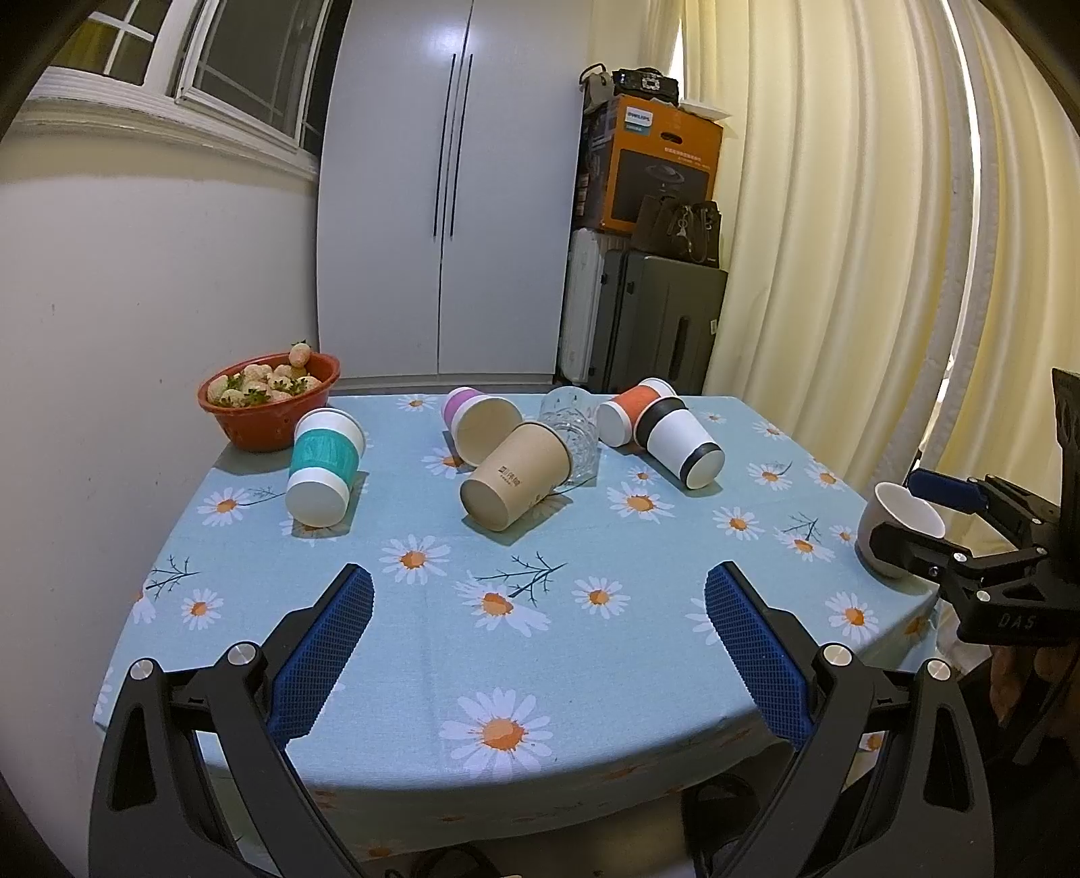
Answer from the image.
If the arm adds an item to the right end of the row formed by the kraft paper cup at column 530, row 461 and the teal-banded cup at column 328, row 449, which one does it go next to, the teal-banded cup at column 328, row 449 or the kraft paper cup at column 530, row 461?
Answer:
the kraft paper cup
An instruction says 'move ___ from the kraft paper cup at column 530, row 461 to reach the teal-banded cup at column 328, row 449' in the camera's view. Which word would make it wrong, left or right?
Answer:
right
